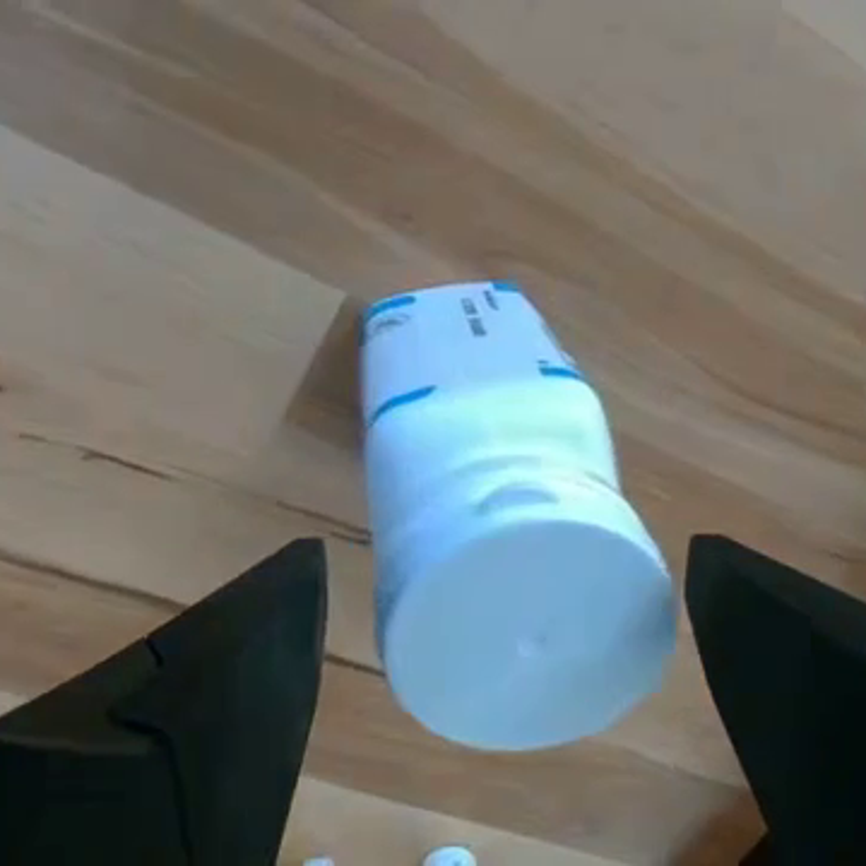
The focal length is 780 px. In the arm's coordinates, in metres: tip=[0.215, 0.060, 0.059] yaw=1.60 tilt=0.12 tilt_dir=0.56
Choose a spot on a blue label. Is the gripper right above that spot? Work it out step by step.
Blue label: pixel (405, 398)
Where the gripper would land: (524, 567)
Gap right in the image ≈ -0.015 m
Gap up in the image ≈ 0.017 m
Image right, in the arm's axes = (cos(yaw), sin(yaw)) = (cos(1.60), sin(1.60)) = (-0.029, 1.000)
Image up, in the arm's axes = (-sin(yaw), cos(yaw)) = (-1.000, -0.029)
Move = gap right · image right + gap up · image up = -0.015 · (-0.029, 1.000) + 0.017 · (-1.000, -0.029) = (-0.017, -0.015) m
Target = tip + move = (0.215, 0.060) + (-0.017, -0.015) = (0.198, 0.045) m
Length of the move = √((-0.017)² + (-0.015)²) = 0.023 m
Lined up (within 0.02 m)? 0.023 ≥ 0.02, so no
